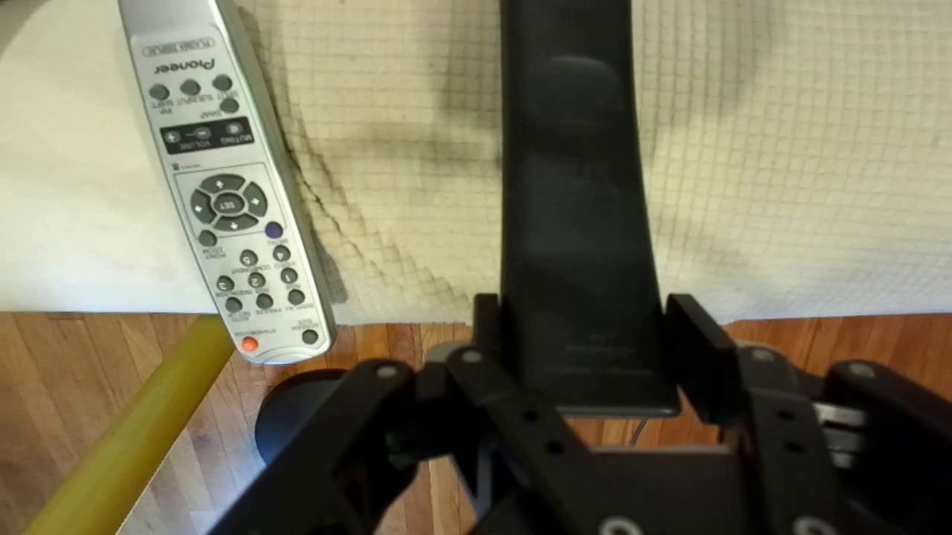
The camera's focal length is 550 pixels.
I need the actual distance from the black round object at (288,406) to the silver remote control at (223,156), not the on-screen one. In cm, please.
The 3D distance between the black round object at (288,406) and the silver remote control at (223,156) comes to 98.9 centimetres.
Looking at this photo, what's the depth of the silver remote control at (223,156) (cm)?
Looking through the camera, the silver remote control at (223,156) is about 21.3 centimetres away.
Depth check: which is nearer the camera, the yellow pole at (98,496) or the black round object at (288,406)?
Of the yellow pole at (98,496) and the black round object at (288,406), the camera is closer to the yellow pole.
